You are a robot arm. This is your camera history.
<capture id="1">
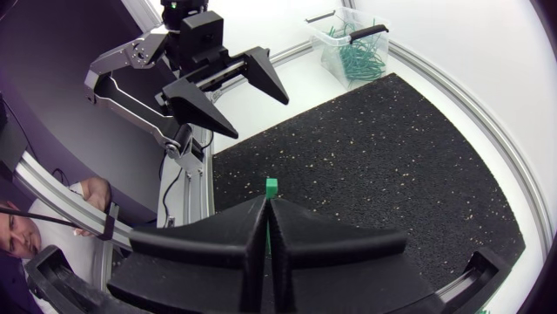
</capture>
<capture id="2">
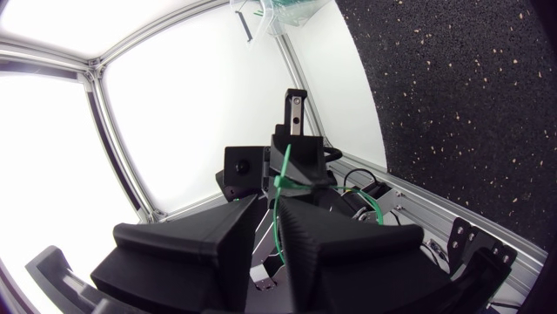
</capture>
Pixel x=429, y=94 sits 23 centimeters from the camera.
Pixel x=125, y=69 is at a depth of 58 centimeters.
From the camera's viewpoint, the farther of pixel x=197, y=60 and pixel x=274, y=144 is pixel x=197, y=60.
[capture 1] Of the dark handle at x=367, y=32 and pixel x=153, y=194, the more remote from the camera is pixel x=153, y=194.
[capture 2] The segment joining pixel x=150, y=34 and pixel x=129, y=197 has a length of 63 centimeters.
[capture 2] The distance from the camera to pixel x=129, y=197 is 60 centimeters.
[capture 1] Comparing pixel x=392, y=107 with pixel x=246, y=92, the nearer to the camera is pixel x=392, y=107.
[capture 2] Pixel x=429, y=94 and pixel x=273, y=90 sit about 56 centimeters from each other.
